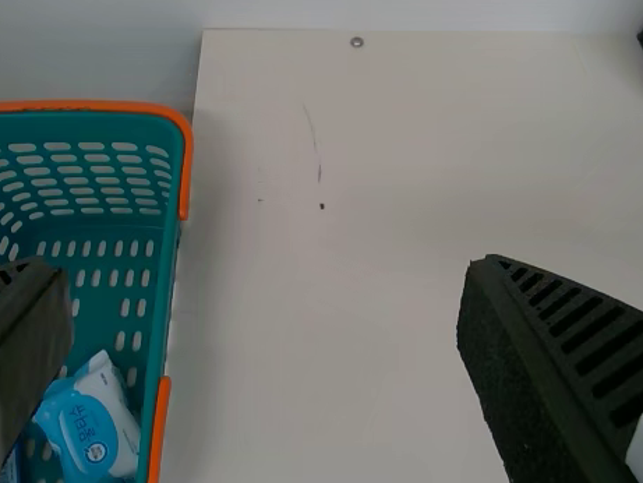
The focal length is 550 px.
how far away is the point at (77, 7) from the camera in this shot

Somewhere near 21.9 inches.

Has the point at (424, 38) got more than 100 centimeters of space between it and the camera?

No.

